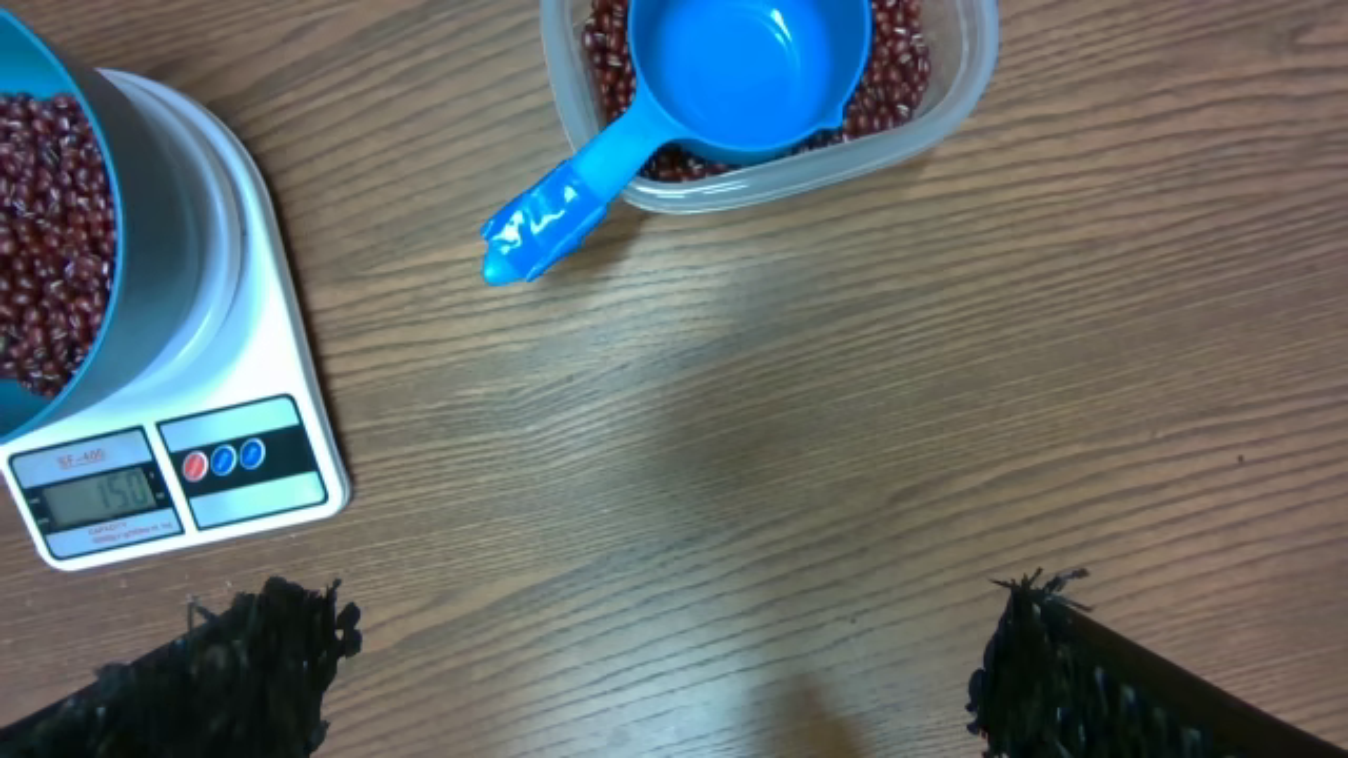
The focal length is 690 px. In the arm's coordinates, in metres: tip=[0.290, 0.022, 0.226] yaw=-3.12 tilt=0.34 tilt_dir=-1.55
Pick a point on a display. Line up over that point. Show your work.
Display: pixel (110, 495)
Where the gripper would land: (670, 407)
Error right in the image ~ -0.265 m
Error up in the image ~ -0.044 m
Image right, in the arm's axes = (cos(yaw), sin(yaw)) = (cos(-3.12), sin(-3.12)) = (-1.000, -0.022)
Image up, in the arm's axes = (-sin(yaw), cos(yaw)) = (0.022, -1.000)
Move = error right * image right + error up * image up = -0.265 * (-1.000, -0.022) + (-0.044) * (0.022, -1.000) = (0.264, 0.050) m
Goal = tip + move = (0.290, 0.022) + (0.264, 0.050) = (0.554, 0.072) m
Distance to move = sqrt(0.264**2 + 0.050**2) = 0.269 m
Lined up before the move (within 0.02 m)? 0.269 >= 0.02, so no
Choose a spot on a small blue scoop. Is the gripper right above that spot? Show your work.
Small blue scoop: pixel (750, 64)
Where the gripper would land: (670, 407)
Error right in the image ~ 0.030 m
Error up in the image ~ 0.142 m
Image right, in the arm's axes = (cos(yaw), sin(yaw)) = (cos(-3.12), sin(-3.12)) = (-1.000, -0.022)
Image up, in the arm's axes = (-sin(yaw), cos(yaw)) = (0.022, -1.000)
Move = error right * image right + error up * image up = 0.030 * (-1.000, -0.022) + 0.142 * (0.022, -1.000) = (-0.027, -0.143) m
Goal = tip + move = (0.290, 0.022) + (-0.027, -0.143) = (0.263, -0.121) m
Distance to move = sqrt((-0.027)**2 + (-0.143)**2) = 0.146 m
Lined up (within 0.02 m)? 0.146 >= 0.02, so no
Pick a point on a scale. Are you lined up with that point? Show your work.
Scale: pixel (194, 462)
Where the gripper would land: (670, 407)
Error right in the image ~ -0.223 m
Error up in the image ~ -0.027 m
Image right, in the arm's axes = (cos(yaw), sin(yaw)) = (cos(-3.12), sin(-3.12)) = (-1.000, -0.022)
Image up, in the arm's axes = (-sin(yaw), cos(yaw)) = (0.022, -1.000)
Move = error right * image right + error up * image up = -0.223 * (-1.000, -0.022) + (-0.027) * (0.022, -1.000) = (0.222, 0.032) m
Goal = tip + move = (0.290, 0.022) + (0.222, 0.032) = (0.512, 0.054) m
Distance to move = sqrt(0.222**2 + 0.032**2) = 0.224 m
Lined up (within 0.02 m)? 0.224 >= 0.02, so no
